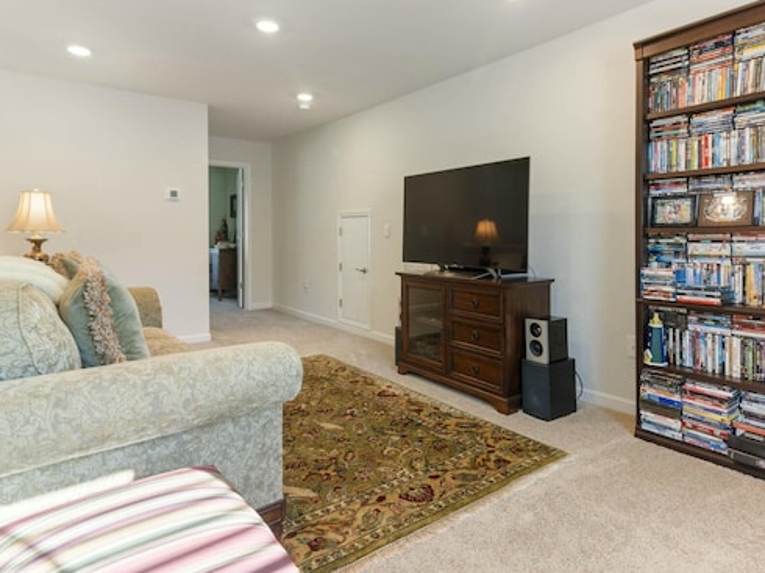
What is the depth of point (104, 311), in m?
1.61
